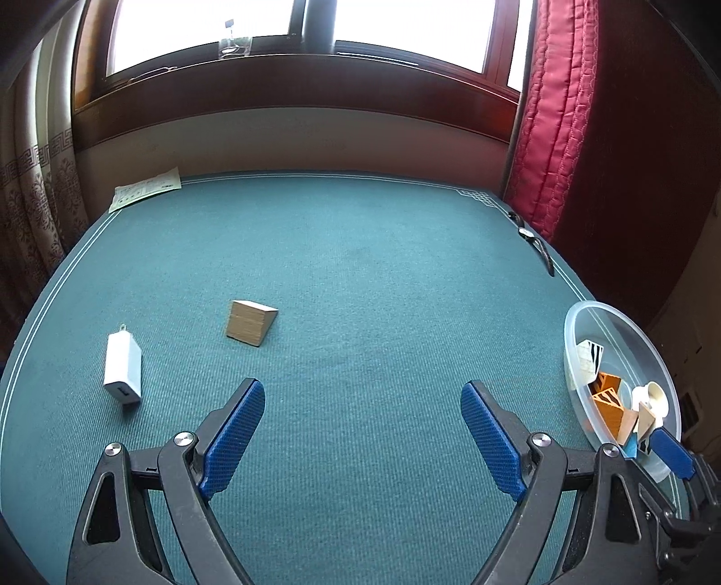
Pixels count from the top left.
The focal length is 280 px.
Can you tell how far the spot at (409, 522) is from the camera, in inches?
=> Depth: 4.7 inches.
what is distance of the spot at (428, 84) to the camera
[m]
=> Maybe 0.413 metres.
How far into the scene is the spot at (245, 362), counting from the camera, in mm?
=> 181 millimetres.
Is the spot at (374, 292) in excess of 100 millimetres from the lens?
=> yes
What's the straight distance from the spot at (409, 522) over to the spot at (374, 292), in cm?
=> Approximately 18.9 centimetres.
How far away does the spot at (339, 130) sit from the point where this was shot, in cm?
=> Roughly 46.0 centimetres from the viewpoint.
